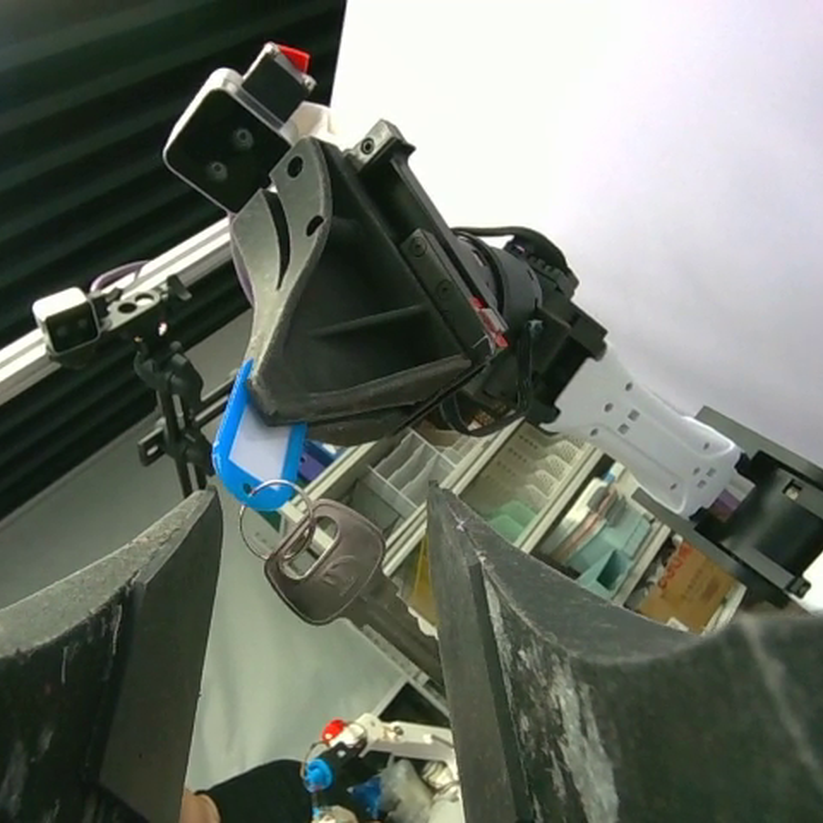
**L/R offset to the blue tag @ column 256, row 453 from the tips, in cm? Count left as positive.**
1.6

**How far in front of the tool tip does the blue tag @ column 256, row 453 sit along the gripper's axis, ignoring sideways offset, in cm?**
1.4

